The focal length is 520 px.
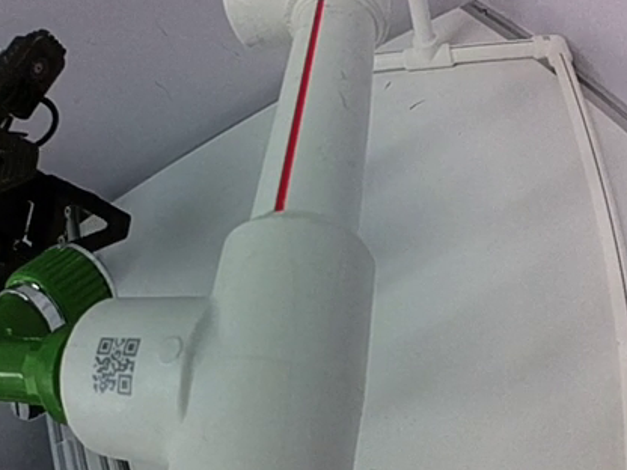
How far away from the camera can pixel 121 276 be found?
671mm

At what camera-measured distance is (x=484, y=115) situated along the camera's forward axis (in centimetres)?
63.5

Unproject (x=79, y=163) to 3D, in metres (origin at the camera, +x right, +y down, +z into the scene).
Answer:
(-0.352, -0.113, 0.727)

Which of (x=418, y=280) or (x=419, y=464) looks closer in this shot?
(x=419, y=464)

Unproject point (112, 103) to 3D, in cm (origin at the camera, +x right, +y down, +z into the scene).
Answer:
(-28.3, -19.2, 68.7)

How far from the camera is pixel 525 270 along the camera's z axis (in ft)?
1.654

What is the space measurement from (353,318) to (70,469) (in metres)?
0.568

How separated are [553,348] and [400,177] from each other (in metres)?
0.273

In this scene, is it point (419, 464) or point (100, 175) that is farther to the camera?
point (100, 175)

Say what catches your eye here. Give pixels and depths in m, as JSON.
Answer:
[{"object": "white pipe", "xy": [326, 79], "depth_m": 0.130}]

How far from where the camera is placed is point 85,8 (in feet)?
1.893

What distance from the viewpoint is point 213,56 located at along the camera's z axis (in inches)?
27.89

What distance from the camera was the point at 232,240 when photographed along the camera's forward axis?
10.3cm

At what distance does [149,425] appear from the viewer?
8.7cm

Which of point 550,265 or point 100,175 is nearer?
point 550,265

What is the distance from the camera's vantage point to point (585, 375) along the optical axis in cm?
42.5

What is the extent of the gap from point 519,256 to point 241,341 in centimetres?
48.2

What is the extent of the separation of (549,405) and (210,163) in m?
0.548
